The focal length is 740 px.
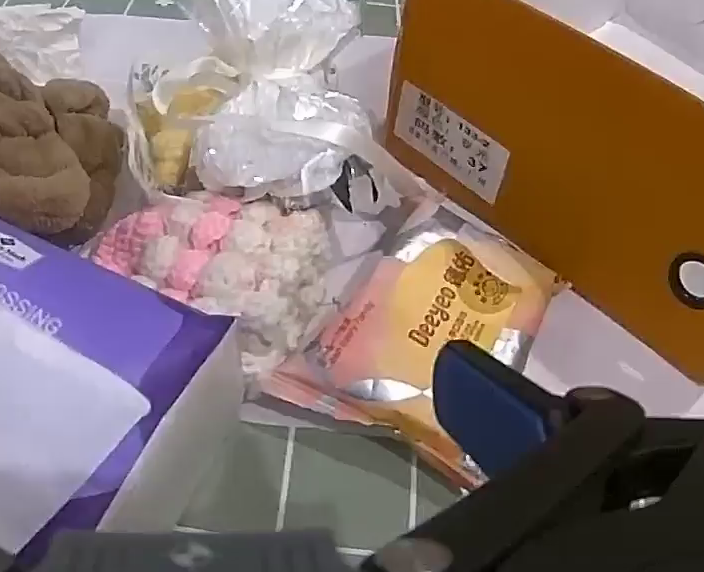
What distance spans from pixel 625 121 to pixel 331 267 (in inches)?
5.53

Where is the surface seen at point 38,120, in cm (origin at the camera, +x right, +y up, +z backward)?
(-12.4, 6.4, -27.4)

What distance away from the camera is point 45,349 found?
0.621ft

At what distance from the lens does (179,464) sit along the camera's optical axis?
0.219m

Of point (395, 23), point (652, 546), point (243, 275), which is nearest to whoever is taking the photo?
point (652, 546)

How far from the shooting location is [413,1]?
0.329 meters

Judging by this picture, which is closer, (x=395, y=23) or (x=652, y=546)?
(x=652, y=546)

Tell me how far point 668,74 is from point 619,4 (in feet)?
0.242

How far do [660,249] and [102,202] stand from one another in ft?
0.774

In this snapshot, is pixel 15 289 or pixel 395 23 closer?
pixel 15 289

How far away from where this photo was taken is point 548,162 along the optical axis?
0.321 metres

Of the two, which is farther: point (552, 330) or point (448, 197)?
point (448, 197)

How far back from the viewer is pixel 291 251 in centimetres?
28.9

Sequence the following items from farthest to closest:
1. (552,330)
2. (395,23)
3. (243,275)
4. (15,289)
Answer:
(395,23), (552,330), (243,275), (15,289)

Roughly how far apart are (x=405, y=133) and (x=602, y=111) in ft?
0.386

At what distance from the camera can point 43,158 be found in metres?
0.266

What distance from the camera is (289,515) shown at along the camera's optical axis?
0.258 metres

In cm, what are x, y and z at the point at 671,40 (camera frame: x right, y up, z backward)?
(25.5, 17.5, -52.3)

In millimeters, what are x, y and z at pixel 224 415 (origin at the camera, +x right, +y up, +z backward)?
(-42, -44, -249)

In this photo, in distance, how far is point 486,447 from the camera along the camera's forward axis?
120 millimetres

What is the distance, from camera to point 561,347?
323 millimetres

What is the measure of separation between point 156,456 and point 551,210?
0.214 meters

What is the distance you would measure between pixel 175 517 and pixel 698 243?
0.223m
